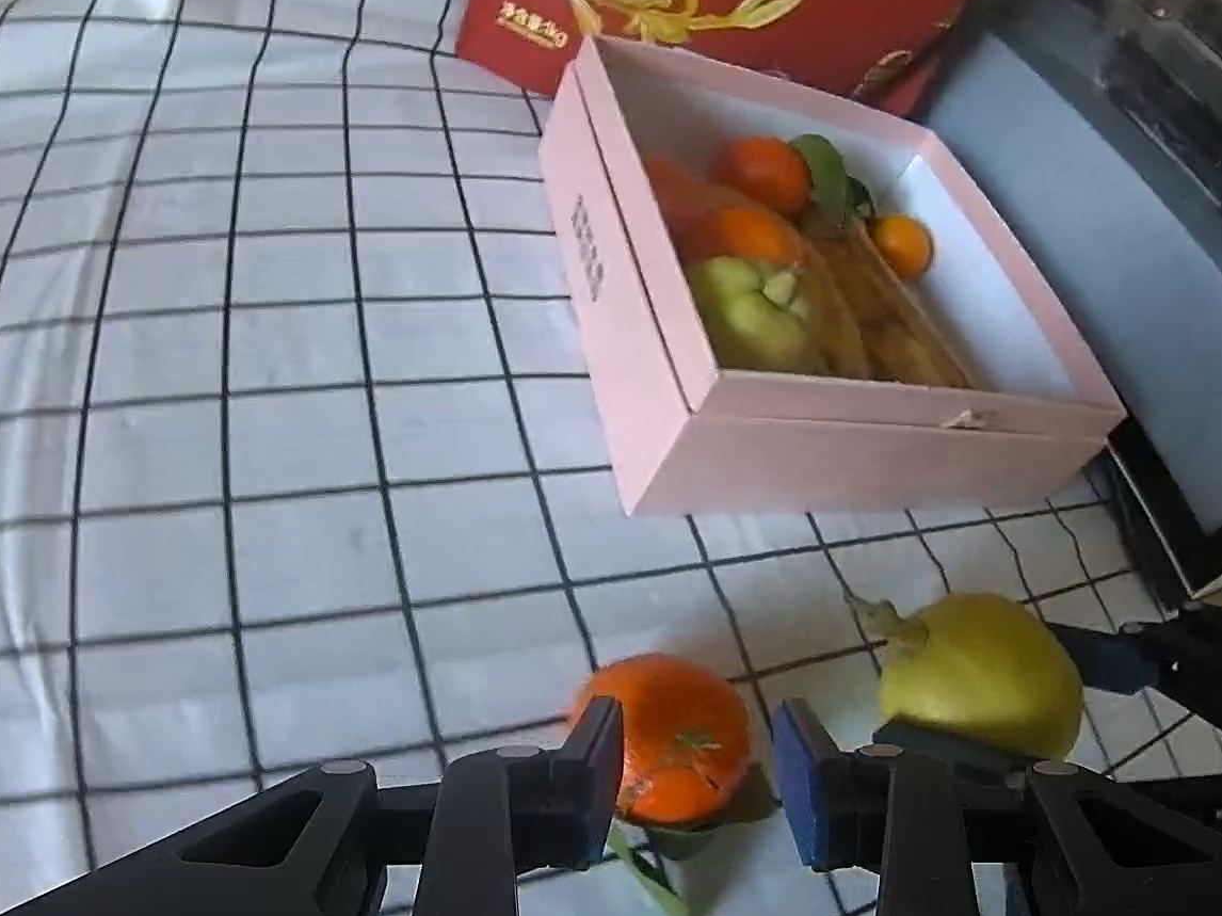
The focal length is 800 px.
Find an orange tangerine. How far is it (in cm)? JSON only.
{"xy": [682, 743], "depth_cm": 17.9}
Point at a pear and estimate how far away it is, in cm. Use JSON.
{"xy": [984, 674], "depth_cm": 20.1}
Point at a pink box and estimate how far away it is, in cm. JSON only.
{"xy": [851, 450], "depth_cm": 25.0}
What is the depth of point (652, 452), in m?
0.230
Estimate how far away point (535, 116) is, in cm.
35.5
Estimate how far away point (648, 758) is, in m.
0.177
